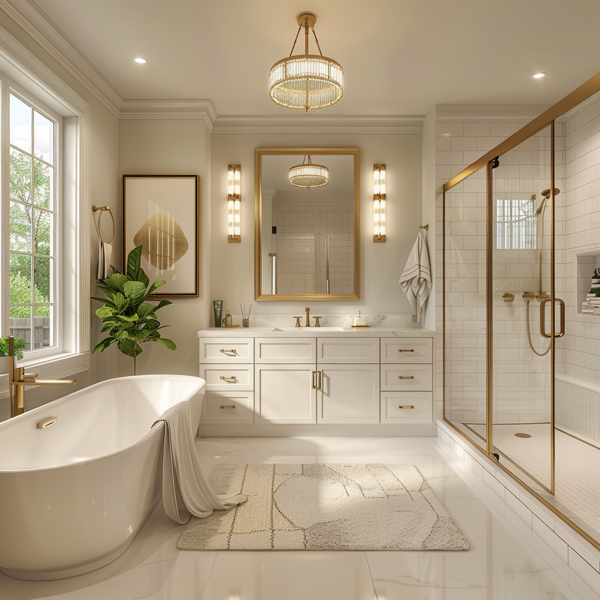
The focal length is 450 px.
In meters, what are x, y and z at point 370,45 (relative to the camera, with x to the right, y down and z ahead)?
(0.46, -1.65, 2.89)

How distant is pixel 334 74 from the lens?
7.94ft

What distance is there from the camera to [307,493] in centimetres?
260

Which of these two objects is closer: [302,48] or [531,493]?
[531,493]

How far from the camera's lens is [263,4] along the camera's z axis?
97.4 inches

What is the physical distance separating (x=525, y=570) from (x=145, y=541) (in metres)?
1.69

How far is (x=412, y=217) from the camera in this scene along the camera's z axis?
408 cm

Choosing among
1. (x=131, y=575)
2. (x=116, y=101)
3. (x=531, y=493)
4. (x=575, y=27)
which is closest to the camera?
(x=131, y=575)

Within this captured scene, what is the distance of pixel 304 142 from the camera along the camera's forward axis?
4082mm

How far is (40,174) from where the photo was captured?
9.66 ft

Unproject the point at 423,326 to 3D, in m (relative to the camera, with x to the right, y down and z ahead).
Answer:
(1.11, 0.23, 3.99)

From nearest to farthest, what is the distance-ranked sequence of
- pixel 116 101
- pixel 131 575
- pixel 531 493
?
pixel 131 575 → pixel 531 493 → pixel 116 101

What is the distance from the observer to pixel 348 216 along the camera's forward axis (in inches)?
159

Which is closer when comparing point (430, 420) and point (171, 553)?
point (171, 553)

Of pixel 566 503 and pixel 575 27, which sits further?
pixel 575 27

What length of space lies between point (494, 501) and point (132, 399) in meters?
2.34

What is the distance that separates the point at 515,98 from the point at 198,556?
385 centimetres

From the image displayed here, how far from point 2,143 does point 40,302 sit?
39.1 inches

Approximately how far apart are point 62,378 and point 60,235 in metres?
1.00

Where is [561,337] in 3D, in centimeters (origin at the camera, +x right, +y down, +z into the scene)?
(121, 17, 206)

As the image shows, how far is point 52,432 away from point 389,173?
3313 millimetres

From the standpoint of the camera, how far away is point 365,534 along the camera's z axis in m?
2.15

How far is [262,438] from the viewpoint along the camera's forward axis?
365 cm
